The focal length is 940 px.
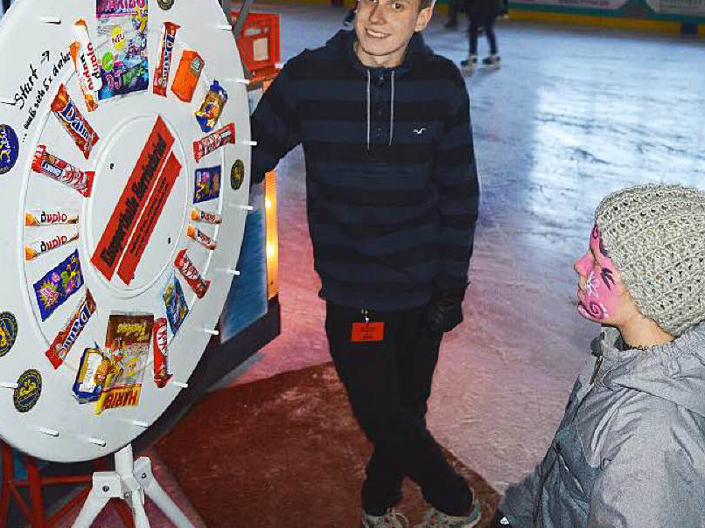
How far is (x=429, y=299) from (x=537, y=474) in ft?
2.43

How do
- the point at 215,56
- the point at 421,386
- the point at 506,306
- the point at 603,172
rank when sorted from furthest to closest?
the point at 603,172 > the point at 506,306 > the point at 421,386 > the point at 215,56

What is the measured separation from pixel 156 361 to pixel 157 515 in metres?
1.44

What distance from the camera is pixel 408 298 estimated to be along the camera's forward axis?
8.63 ft

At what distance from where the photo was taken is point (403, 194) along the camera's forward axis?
2.54 metres

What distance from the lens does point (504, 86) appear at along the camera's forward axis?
10552mm

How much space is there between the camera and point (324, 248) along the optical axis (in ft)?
8.63

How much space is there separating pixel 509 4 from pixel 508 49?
3950 mm

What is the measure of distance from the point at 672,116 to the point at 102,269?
8550mm

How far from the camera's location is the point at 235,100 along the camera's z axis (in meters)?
2.20

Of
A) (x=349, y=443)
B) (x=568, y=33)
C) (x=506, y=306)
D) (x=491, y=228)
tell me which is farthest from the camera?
(x=568, y=33)

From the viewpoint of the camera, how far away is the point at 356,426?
3.83 m

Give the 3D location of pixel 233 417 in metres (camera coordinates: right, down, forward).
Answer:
(-0.49, 0.63, 3.88)

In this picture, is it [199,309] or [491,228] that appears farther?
[491,228]

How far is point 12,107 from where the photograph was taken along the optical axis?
148 cm

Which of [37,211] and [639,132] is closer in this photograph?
[37,211]

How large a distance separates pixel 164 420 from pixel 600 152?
5369 mm

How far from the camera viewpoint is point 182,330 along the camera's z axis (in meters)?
2.10

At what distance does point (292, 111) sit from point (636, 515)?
57.2 inches

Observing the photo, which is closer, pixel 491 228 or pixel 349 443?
pixel 349 443

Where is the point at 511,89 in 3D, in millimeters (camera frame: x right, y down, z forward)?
(1758, -1933, 10429)

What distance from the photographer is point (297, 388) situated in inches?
162

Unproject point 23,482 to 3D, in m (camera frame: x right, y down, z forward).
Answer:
(-0.88, 0.58, 2.52)
